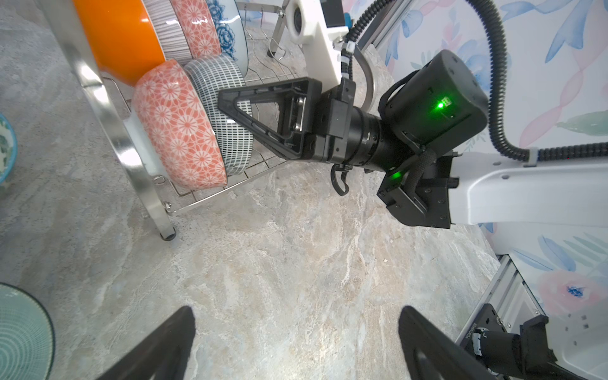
Prompt: From this vantage point, how far off is the point at 388,230?
Response: 424 millimetres.

Prompt: At which pixel can you see the black-and-white bowl, and how far away, in mm?
Response: 223,75, 185 millimetres

Prompt: Find the distance between the point at 469,287 and the camera.
Response: 474 millimetres.

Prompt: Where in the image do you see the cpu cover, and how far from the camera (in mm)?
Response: I can't find the cpu cover in this picture.

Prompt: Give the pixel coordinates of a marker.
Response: I can't find the marker in this picture.

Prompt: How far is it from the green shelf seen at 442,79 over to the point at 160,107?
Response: I don't see any green shelf in this image.

